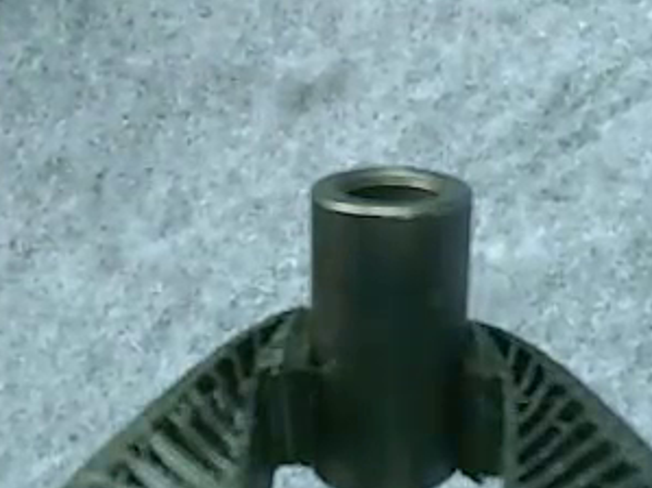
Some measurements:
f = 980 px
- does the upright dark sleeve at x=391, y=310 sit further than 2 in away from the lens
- Yes.
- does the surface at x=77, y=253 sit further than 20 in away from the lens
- No.
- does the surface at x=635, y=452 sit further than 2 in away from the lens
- Yes.
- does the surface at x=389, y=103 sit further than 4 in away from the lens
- Yes.
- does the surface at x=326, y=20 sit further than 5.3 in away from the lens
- Yes.
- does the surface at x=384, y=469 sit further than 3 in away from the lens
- Yes.
